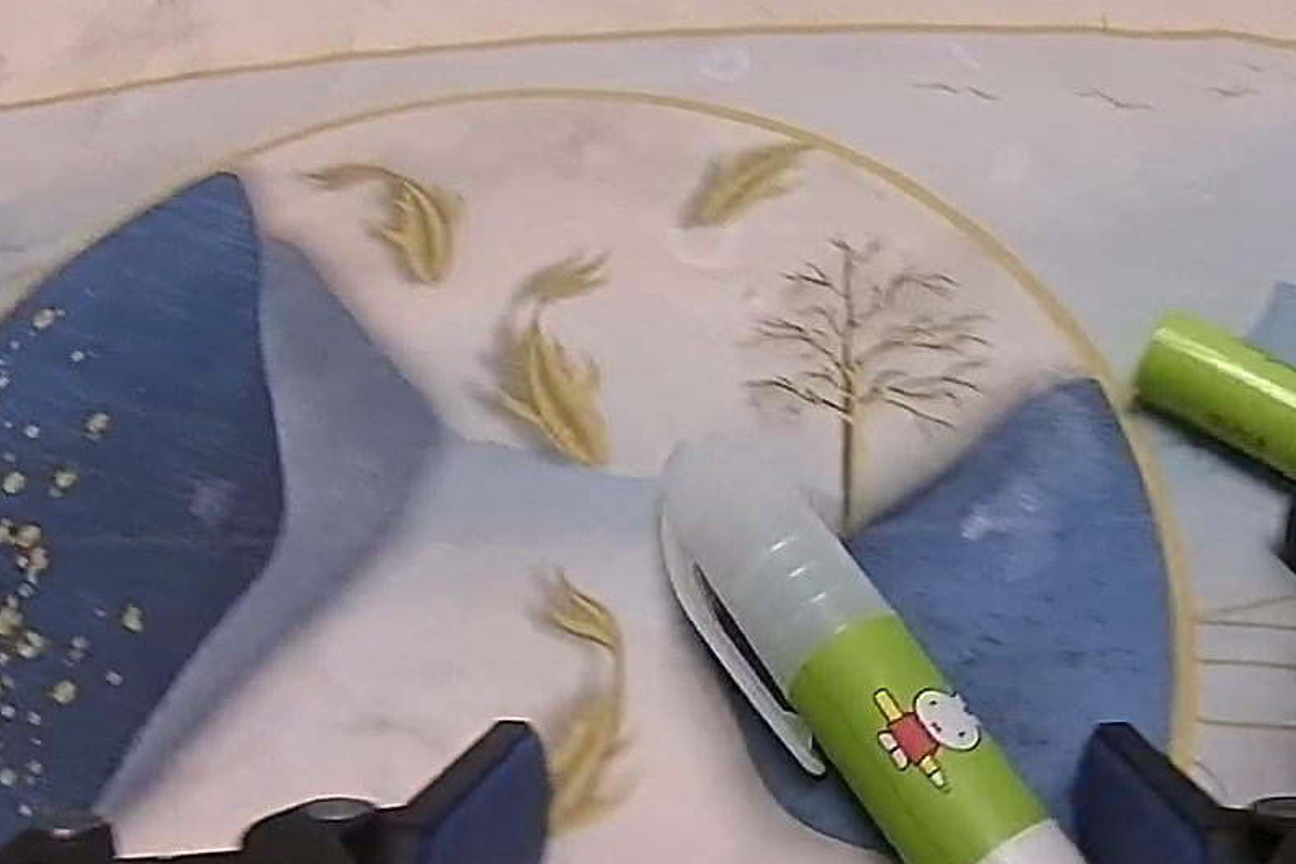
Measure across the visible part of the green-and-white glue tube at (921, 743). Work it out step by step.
True size: about 1.8 cm
Edge pixels: (856, 794), (968, 708)
Size in the image = sqrt((968 - 856)^2 + (794 - 708)^2) = 141 px
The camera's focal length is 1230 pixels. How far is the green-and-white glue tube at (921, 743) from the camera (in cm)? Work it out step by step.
Depth = focal length * true size / size in the image = 1230 * 1.8 / 141 = 15.7 cm
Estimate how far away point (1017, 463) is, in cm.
20.2
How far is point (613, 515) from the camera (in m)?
0.196
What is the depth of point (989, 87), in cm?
26.9
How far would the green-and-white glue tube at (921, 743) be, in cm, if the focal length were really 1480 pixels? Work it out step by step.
Depth = focal length * true size / size in the image = 1480 * 1.8 / 141 = 18.9 cm
